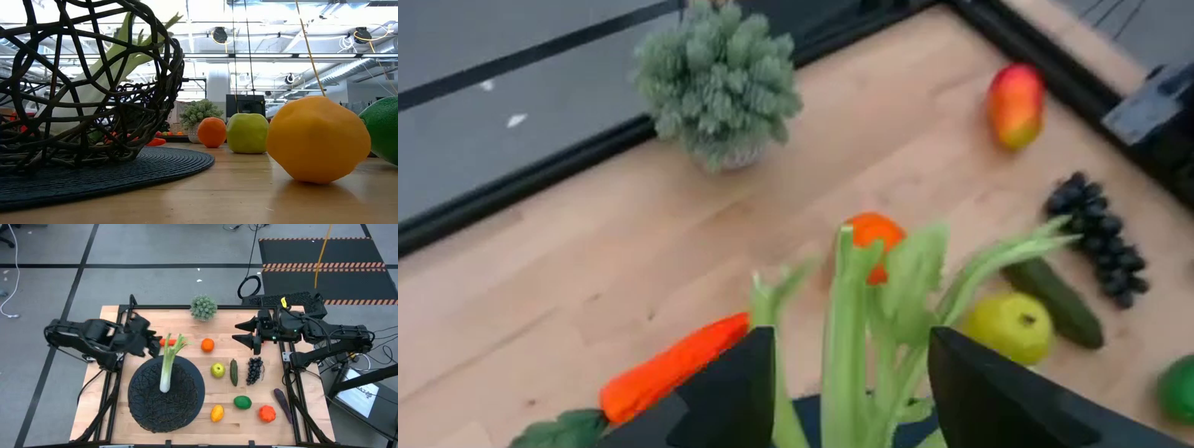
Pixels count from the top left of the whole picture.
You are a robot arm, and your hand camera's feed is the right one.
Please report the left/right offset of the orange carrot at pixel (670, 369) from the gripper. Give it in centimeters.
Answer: 11.9 cm left
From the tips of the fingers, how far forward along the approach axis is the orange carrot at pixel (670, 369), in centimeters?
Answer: Roughly 23.9 cm
